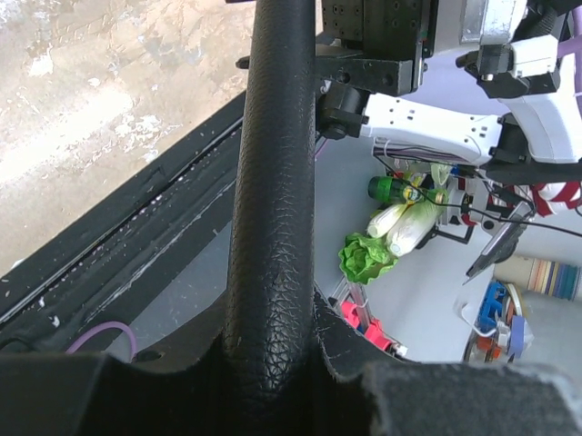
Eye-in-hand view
<question>Let me know the depth of the surface at <346, 237>.</question>
<answer>About 90.3cm from the camera.</answer>
<question>Could you estimate how far the surface at <518, 274> is from the camera?</question>
<answer>It's roughly 262.1cm from the lens.</answer>
<question>Which lies at the greater depth: the surface at <122, 356> or the surface at <62, 332>?</question>
<answer>The more distant is the surface at <122, 356>.</answer>
